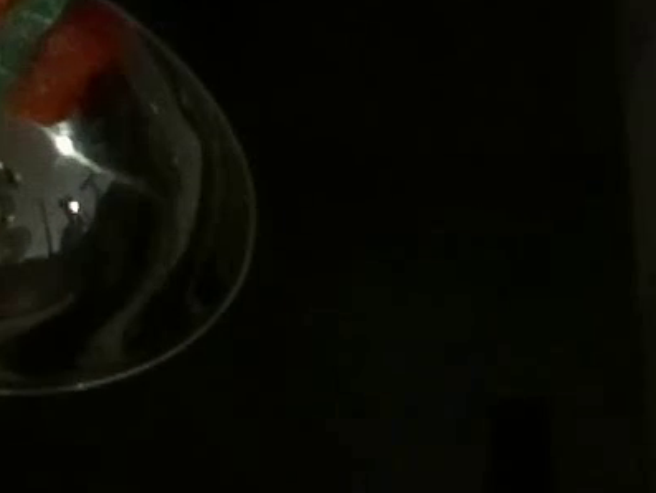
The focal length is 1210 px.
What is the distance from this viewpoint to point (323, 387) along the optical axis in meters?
0.38

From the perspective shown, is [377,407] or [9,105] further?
[377,407]

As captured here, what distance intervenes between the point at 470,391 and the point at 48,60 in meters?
0.16

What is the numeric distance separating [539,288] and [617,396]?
56 mm

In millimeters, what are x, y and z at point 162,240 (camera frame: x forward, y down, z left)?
(275, -1, 35)

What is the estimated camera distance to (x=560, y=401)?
37.7 cm

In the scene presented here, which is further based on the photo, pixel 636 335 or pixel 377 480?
pixel 377 480

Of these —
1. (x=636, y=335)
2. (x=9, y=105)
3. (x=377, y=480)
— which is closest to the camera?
(x=9, y=105)

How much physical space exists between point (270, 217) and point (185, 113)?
0.247 feet

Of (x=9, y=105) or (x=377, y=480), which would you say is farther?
(x=377, y=480)

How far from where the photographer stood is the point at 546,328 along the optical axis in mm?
355

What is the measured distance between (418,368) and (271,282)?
0.06 meters

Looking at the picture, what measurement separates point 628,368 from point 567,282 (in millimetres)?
43

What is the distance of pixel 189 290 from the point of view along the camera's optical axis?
275 millimetres

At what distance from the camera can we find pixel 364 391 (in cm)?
37.6

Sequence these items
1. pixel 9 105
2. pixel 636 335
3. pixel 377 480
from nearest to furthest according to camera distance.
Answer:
pixel 9 105 → pixel 636 335 → pixel 377 480

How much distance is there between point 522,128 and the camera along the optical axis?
307mm

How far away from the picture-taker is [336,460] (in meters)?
0.40

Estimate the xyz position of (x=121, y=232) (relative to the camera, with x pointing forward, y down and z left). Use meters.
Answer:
(0.279, -0.002, 0.044)

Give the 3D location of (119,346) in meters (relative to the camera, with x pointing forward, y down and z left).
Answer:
(0.281, 0.023, 0.046)

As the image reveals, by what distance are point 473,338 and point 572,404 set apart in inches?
1.79

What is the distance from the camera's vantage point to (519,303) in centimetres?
34.8

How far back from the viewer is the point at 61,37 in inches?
10.94
